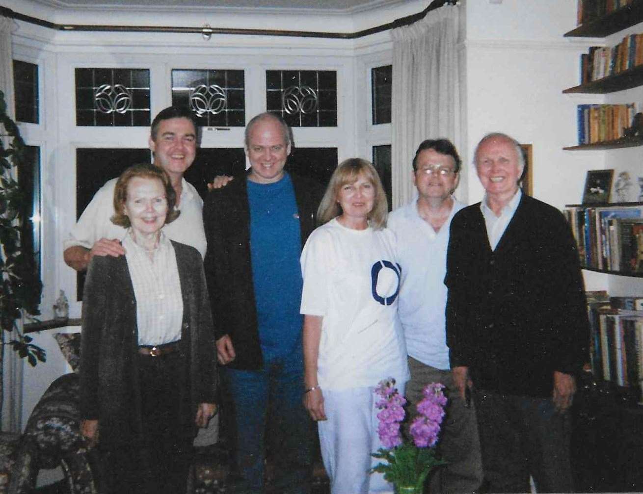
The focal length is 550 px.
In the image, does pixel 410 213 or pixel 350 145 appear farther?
pixel 350 145

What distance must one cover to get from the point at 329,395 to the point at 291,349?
0.34 metres

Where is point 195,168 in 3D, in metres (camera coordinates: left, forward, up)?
(0.93, 4.10, 0.58)

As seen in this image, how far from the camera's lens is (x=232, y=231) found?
7.22 ft

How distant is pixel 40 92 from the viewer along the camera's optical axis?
3.83 metres

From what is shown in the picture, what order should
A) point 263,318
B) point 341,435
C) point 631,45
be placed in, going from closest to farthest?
1. point 341,435
2. point 263,318
3. point 631,45

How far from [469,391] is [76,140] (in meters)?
3.18

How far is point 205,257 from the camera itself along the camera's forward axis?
226cm

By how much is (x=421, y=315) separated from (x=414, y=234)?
332 mm

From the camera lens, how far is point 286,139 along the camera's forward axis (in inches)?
90.3

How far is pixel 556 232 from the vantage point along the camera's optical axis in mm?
1976

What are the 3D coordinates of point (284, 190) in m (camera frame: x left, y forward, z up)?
(0.15, 2.29, 0.23)

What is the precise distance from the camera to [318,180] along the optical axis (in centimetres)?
424

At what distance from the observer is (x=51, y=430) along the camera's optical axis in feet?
8.29

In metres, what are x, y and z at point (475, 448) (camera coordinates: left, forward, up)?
(-0.66, 2.36, -0.86)

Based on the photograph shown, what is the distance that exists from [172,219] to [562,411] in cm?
156

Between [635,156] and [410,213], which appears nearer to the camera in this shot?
[410,213]

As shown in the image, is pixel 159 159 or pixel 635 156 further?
pixel 635 156

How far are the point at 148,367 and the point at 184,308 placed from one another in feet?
0.73

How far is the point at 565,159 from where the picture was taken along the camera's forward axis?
3277 millimetres

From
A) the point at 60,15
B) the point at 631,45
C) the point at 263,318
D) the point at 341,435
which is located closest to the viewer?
the point at 341,435

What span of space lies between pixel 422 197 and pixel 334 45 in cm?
224

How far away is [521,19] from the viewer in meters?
3.19
